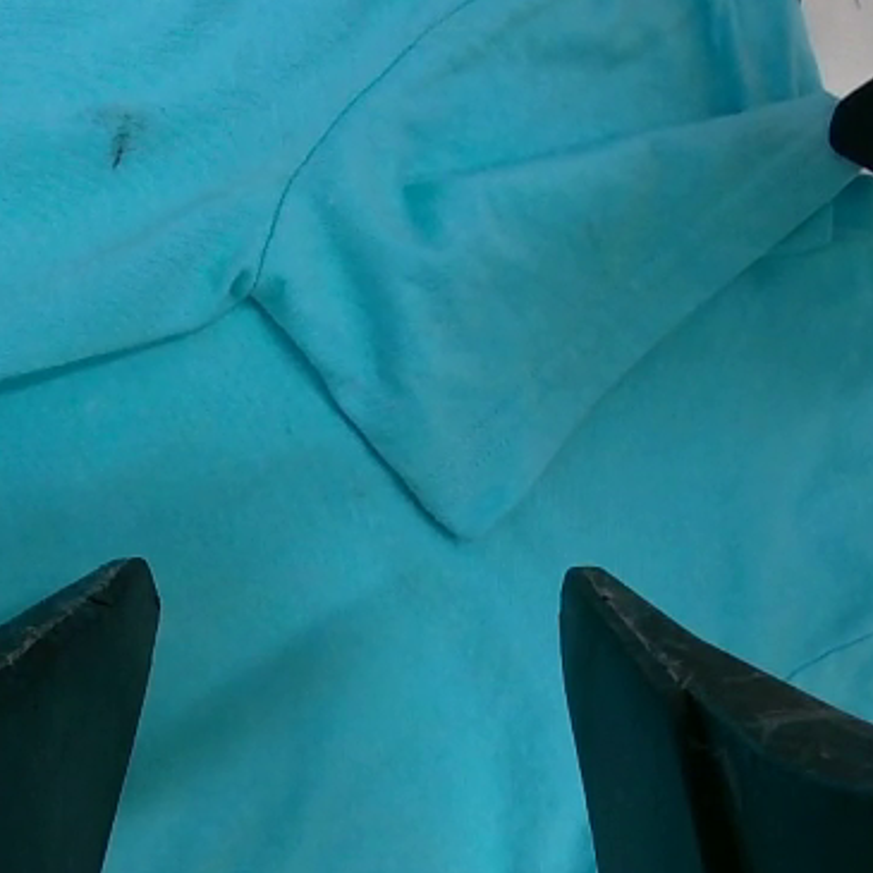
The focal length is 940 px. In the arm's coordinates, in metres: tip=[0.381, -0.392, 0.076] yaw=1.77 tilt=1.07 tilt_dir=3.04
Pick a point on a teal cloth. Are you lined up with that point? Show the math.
Teal cloth: pixel (369, 266)
Spot straight below the gripper: (237, 584)
Error right in the picture ≈ 0.021 m
Error up in the picture ≈ 0.066 m
Picture right, in the arm's axes = (cos(yaw), sin(yaw)) = (cos(1.77), sin(1.77)) = (-0.198, 0.980)
Picture up, in the arm's axes = (-sin(yaw), cos(yaw)) = (-0.980, -0.198)
Move = error right × picture right + error up × picture up = 0.021 × (-0.198, 0.980) + 0.066 × (-0.980, -0.198) = (-0.069, 0.008) m
Goal = tip + move = (0.381, -0.392) + (-0.069, 0.008) = (0.312, -0.384) m
Length of the move = √((-0.069)² + 0.008²) = 0.069 m
Lined up (within 0.02 m)? 0.069 ≥ 0.02, so no
